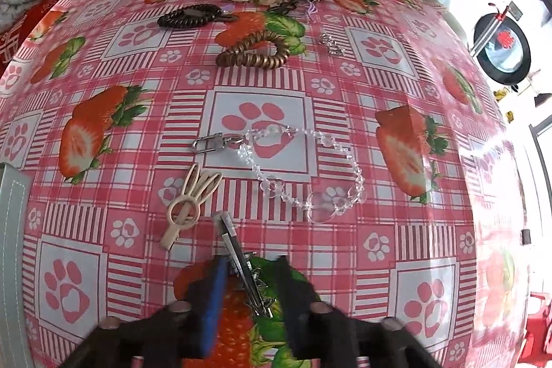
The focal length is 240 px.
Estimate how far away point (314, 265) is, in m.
0.13
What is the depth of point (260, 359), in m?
0.11
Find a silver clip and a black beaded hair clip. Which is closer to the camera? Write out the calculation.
Silver clip: pixel (217, 141), depth ≈ 14.5 cm
Black beaded hair clip: pixel (198, 15), depth ≈ 17.5 cm
Comparison: 14.5 < 17.5
Closer: silver clip
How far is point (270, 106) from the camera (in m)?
0.15
